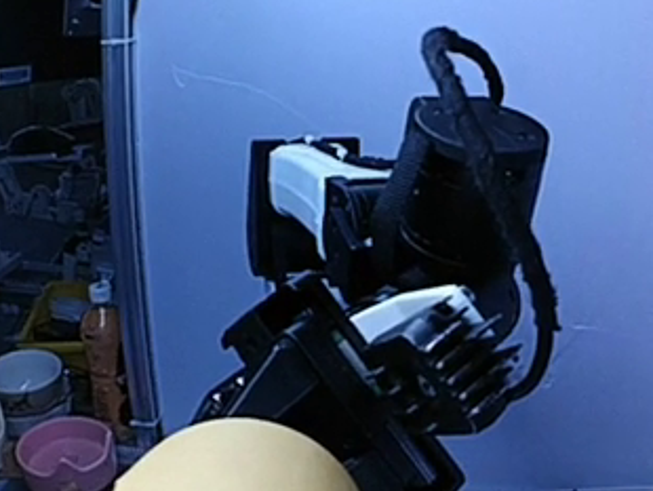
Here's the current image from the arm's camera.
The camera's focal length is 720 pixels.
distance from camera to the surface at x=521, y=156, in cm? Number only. 26.7
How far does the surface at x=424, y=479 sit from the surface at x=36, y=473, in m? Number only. 0.676
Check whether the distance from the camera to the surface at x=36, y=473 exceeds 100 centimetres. no
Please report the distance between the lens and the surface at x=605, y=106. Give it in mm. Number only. 716
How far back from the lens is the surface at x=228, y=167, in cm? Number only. 78.2
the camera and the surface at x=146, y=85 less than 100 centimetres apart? yes
